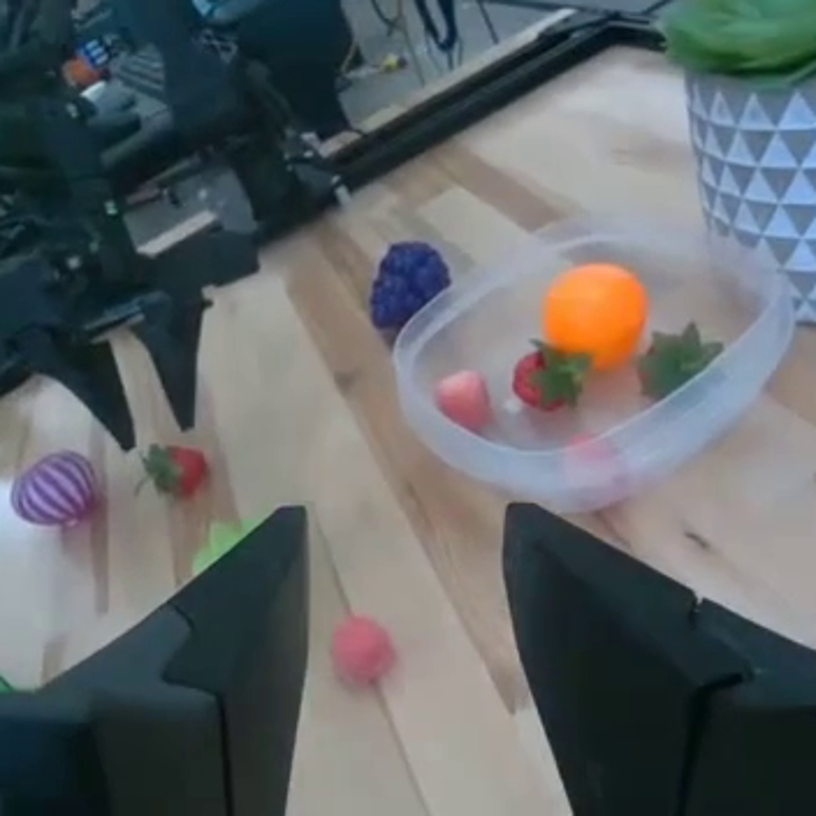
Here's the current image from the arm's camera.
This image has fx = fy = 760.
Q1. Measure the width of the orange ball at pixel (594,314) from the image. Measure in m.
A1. Approximately 0.050 m.

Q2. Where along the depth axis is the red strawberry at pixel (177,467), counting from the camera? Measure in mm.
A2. Maybe 478 mm.

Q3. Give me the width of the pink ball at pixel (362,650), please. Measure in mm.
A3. My estimate is 26 mm.

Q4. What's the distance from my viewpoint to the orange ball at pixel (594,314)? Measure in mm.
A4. Looks like 381 mm.

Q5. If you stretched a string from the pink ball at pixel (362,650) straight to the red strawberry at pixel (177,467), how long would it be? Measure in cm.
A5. ~20.3 cm

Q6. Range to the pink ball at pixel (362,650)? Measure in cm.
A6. 32.1 cm, roughly.

